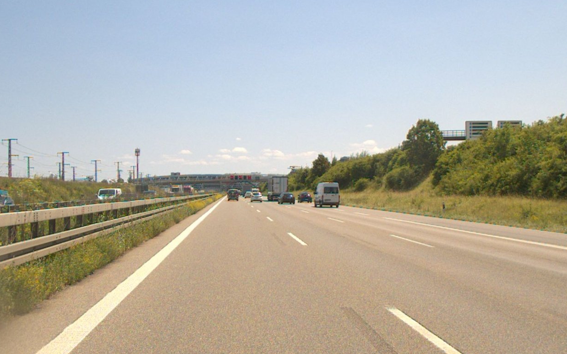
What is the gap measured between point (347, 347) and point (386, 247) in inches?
530

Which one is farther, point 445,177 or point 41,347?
point 445,177

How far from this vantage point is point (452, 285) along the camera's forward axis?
40.9 feet

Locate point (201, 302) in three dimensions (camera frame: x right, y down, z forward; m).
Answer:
(-1.15, 1.68, 10.33)

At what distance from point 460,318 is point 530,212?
36314 millimetres

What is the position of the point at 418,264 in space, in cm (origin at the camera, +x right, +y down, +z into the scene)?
(289, 180, 1605)

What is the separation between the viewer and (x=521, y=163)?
58.1 metres

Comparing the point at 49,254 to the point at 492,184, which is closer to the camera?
the point at 49,254

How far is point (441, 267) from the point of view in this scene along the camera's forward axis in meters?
15.3

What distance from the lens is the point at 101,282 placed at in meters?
12.2

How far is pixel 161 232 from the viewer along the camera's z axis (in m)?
25.3

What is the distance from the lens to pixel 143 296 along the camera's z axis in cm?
1065

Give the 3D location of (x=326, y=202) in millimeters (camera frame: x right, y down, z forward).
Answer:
(4513, 2523, 77905)

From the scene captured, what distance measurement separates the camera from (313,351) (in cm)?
721

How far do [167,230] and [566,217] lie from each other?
21.6 meters

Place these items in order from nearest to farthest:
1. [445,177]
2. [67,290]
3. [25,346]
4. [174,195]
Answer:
[25,346] → [67,290] → [174,195] → [445,177]

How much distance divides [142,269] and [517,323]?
7720 millimetres

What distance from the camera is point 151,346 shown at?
7265 mm

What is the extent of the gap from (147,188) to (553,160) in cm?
3140

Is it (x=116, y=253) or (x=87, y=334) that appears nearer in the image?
(x=87, y=334)

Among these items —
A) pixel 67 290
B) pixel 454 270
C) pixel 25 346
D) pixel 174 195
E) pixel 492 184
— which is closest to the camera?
pixel 25 346

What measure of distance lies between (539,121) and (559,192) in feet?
42.8

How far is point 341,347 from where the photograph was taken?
7372 millimetres
